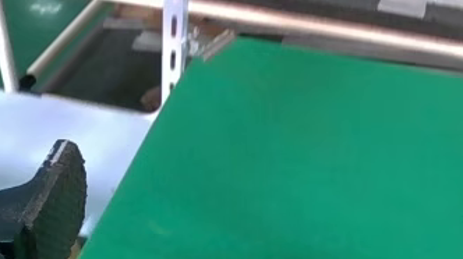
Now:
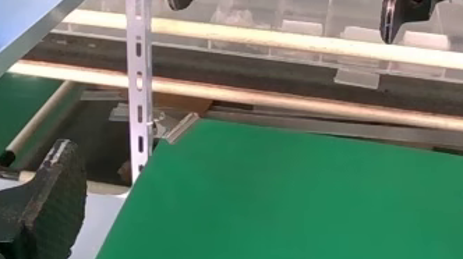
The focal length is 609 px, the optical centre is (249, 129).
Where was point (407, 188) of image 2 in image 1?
[457, 118]
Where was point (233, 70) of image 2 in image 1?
out of view
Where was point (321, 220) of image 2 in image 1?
[365, 146]
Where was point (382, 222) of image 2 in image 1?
[431, 151]
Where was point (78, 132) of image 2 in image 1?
[100, 60]
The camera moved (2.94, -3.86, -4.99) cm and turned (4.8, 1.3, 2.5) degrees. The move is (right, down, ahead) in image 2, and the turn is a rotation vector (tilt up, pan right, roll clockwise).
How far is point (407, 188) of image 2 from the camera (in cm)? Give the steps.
In image 1: (457, 118)
Lens distortion: small
Corrected for the turn = (457, 118) rotated by (-4.8, -1.3, -2.5) degrees = (442, 160)
Disparity in x = 442 - 407 = 35 px
Pixels from centre = 442 - 249 = 193 px
Depth = (focal length · move right - pixels from centre · move ahead) / disparity = (609 · 2.94 - 193 · (-4.99)) / 35 = (1790.46 - (-963.07)) / 35 = 2753.53 / 35 = 78.7 cm
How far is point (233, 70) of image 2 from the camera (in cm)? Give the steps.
In image 1: out of view, so can't triangulate
Depth ≈ 107.3 cm
